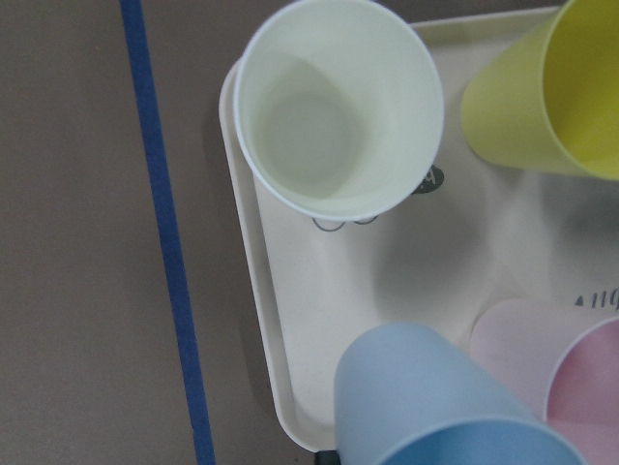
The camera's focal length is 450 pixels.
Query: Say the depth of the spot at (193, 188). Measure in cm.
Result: It's roughly 23.7 cm from the lens.
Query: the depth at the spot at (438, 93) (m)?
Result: It's 0.164 m away.
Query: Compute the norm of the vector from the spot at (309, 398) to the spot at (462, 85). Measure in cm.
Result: Looks like 19.7 cm.
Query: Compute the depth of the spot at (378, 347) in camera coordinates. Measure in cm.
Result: The spot at (378, 347) sits about 17.2 cm away.
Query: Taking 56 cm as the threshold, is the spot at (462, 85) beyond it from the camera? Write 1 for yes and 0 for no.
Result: 0
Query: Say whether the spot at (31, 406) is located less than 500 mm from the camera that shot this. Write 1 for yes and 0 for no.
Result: 1
